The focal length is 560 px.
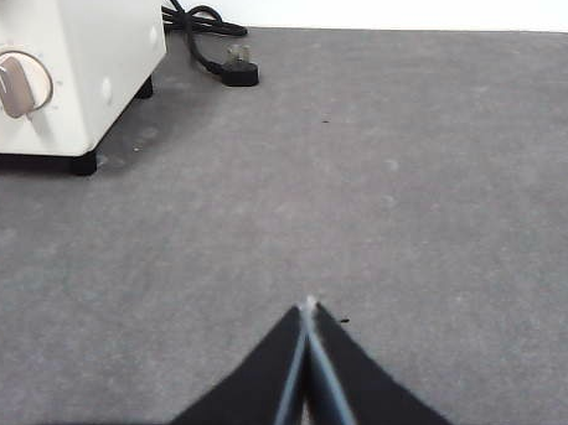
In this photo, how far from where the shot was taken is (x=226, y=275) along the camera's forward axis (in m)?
0.32

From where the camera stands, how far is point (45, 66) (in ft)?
1.13

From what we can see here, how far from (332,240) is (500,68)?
1.240ft

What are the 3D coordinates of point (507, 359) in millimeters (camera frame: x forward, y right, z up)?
(271, 110, -73)

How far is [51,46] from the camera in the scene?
338 millimetres

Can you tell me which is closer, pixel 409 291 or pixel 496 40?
pixel 409 291

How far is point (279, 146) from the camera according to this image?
453 mm

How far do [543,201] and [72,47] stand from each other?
1.076 feet

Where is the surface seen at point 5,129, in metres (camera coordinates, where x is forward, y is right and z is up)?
(0.369, -0.178, 0.053)

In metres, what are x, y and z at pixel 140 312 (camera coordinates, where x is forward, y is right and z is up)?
(0.297, -0.075, -0.053)

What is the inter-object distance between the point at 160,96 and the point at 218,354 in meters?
0.33

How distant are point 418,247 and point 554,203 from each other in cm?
11.8

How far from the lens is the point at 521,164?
432mm

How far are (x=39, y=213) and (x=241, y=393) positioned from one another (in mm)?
322

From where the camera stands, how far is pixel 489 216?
372 mm

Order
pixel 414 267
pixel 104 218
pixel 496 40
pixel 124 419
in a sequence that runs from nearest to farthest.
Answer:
pixel 124 419
pixel 414 267
pixel 104 218
pixel 496 40

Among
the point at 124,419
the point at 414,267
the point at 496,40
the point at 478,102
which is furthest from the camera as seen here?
the point at 496,40

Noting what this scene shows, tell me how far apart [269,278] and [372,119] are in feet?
0.77

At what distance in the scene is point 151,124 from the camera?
48.4cm

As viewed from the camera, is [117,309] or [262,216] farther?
[262,216]

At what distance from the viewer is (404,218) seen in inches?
14.59

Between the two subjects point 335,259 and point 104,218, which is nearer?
point 335,259

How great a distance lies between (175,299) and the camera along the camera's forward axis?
0.31 meters
